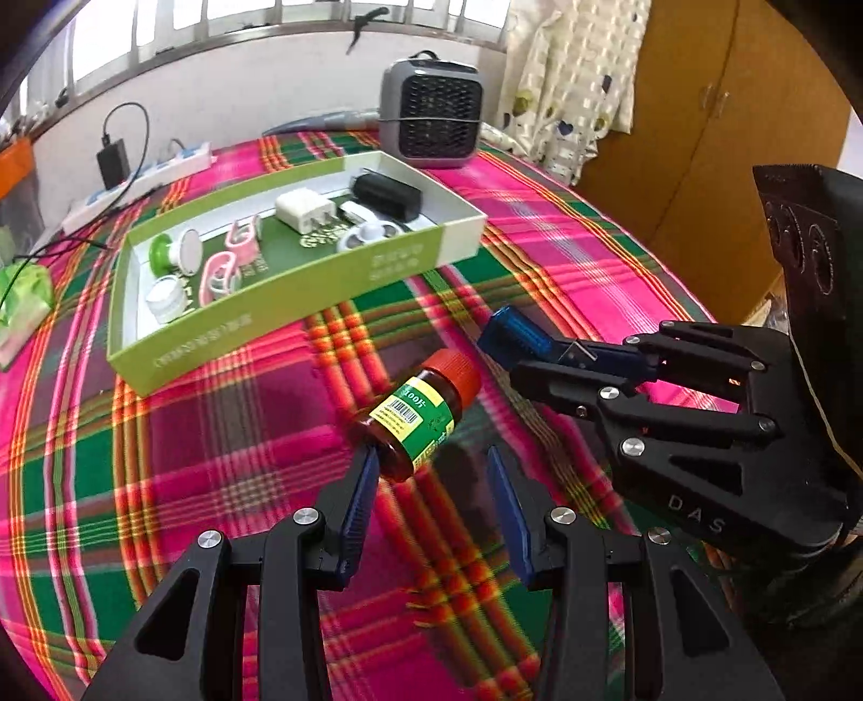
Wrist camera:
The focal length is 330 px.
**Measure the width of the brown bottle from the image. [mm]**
About 25 mm

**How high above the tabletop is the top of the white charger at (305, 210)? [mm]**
About 23 mm

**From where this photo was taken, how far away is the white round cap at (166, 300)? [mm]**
About 150 mm

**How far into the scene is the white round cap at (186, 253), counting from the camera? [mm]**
About 167 mm

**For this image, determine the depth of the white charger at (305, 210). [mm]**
About 208 mm

